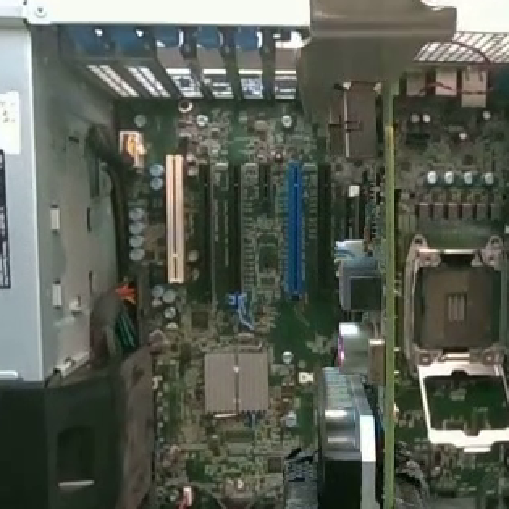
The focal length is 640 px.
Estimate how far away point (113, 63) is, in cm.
33.6
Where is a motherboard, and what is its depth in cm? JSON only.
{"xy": [254, 231], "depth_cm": 44.6}
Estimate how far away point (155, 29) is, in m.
0.314
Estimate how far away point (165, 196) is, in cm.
43.6
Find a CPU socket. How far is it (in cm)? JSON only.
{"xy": [456, 286], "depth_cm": 45.8}
